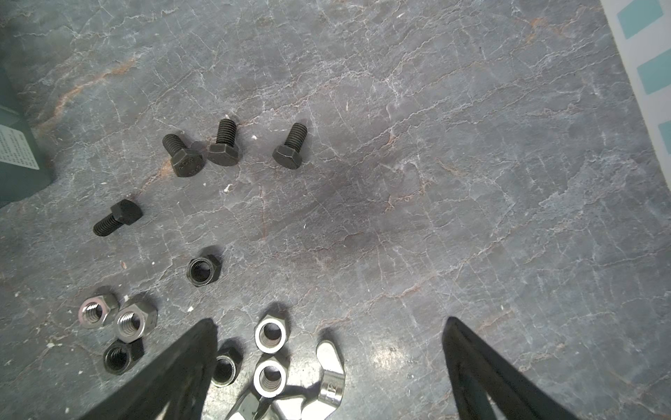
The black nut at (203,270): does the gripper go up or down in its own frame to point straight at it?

Down.

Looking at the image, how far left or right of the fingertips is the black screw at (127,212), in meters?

Left: 0.156 meters.

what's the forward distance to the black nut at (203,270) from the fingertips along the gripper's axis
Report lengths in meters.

~0.084 meters.

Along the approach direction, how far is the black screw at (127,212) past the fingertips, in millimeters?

~100 millimeters.

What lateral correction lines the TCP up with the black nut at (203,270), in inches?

Left: 3.9 inches.

